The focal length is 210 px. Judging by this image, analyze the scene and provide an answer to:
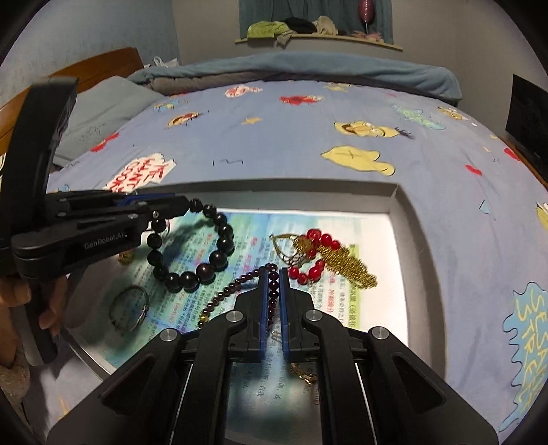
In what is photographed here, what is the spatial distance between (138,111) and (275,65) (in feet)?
2.168

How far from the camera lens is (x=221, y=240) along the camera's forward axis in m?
0.171

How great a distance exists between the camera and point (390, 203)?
0.165m

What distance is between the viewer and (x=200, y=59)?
162.9 cm

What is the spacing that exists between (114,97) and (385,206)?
3.833 feet

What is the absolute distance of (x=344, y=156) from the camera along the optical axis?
0.862 ft

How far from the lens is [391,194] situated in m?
0.161

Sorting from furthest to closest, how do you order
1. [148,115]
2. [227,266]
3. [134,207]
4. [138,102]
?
[138,102]
[148,115]
[227,266]
[134,207]

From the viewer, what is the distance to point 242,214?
0.668 feet

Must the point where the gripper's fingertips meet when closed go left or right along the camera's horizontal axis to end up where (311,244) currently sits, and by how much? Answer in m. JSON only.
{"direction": "right", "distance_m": 0.029}

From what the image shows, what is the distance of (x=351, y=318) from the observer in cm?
12.0

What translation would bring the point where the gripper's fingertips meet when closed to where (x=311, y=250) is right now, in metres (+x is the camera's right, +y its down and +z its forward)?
(0.029, -0.016, 0.030)

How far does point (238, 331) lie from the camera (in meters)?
0.069

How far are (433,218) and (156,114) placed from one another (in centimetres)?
84.5

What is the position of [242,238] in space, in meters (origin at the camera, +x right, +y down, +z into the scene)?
(-0.025, 0.013, 0.183)

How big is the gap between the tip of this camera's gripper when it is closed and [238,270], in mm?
42

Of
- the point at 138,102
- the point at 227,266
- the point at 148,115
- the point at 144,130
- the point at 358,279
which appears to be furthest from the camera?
the point at 138,102

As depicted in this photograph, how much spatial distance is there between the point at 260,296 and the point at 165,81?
1.263 metres

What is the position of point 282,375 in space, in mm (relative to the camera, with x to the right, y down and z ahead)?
(6, 90, 102)

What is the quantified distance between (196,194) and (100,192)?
10.1cm

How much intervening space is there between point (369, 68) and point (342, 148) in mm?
781

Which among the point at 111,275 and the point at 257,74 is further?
the point at 257,74

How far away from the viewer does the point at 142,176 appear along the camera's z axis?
303mm

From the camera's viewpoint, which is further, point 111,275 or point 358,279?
point 111,275

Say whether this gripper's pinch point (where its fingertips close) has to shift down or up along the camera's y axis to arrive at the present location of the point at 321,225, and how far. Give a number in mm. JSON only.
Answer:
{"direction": "up", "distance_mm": 35}

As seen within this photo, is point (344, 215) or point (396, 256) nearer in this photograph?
point (396, 256)

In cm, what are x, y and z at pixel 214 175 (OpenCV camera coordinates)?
(-7.7, -6.6, 27.1)
